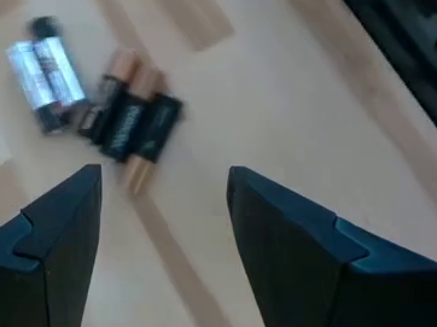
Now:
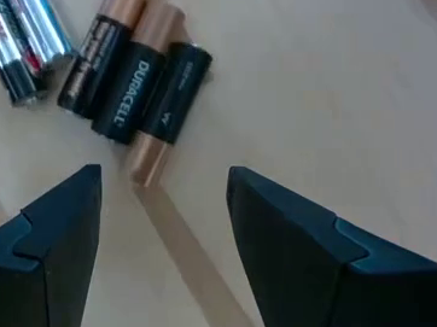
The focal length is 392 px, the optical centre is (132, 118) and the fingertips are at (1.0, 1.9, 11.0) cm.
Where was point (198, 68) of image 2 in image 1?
[173, 111]
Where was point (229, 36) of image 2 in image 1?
[198, 90]
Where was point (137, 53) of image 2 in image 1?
[130, 100]
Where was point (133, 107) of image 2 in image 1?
[127, 137]
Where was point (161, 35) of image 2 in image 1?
[148, 88]
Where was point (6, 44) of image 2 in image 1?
[40, 93]
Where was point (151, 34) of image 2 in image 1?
[141, 87]
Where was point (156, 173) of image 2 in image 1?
[143, 184]
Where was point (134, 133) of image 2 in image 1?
[128, 155]
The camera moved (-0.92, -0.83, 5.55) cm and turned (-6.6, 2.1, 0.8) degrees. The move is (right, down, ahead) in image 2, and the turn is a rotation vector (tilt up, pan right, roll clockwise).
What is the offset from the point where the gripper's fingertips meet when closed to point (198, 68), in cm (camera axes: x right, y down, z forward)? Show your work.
Match in image 1: (173, 111)
Lens distortion: small
Without the rotation = (173, 111) rotated by (6.6, -2.1, -0.8) degrees = (158, 65)
Disparity in x = 158 − 198 = -40 px
Pixels from centre = 158 − 132 = 26 px
Depth = (focal length × move right − pixels from centre × move ahead) / disparity = (392 × (-0.92) − 26 × 5.55) / (-40) = (-360.64 − 144.3) / (-40) = -504.94 / (-40) = 12.6 cm
Right of the camera = (x − centre x) × depth / focal length = (198 − 132) × 12.6 / 392 = 2.1 cm
Down from the camera = (y − centre y) × depth / focal length = (68 − 118) × 12.6 / 392 = -1.6 cm
From the fingertips = (right, down, depth) − fingertips = (2.1, -1.6, 12.6) − (1.0, 1.9, 11.0) = (1.1, -3.5, 1.6) cm
Between the fingers? no
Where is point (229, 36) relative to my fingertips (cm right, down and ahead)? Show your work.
Match in image 1: (198, 90)
Lens distortion: small
Without the rotation = (198, 90) rotated by (6.6, -2.1, -0.8) degrees = (183, 43)
Disparity in x = 183 − 229 = -46 px
Pixels from centre = 183 − 132 = 51 px
Depth = (focal length × move right − pixels from centre × move ahead) / disparity = (392 × (-0.92) − 51 × 5.55) / (-46) = (-360.64 − 283.05) / (-46) = -643.69 / (-46) = 14.0 cm
Right of the camera = (x − centre x) × depth / focal length = (229 − 132) × 14.0 / 392 = 3.5 cm
Down from the camera = (y − centre y) × depth / focal length = (36 − 118) × 14.0 / 392 = -2.9 cm
From the fingertips = (right, down, depth) − fingertips = (3.5, -2.9, 14.0) − (1.0, 1.9, 11.0) = (2.5, -4.8, 3.0) cm
Between the fingers? no
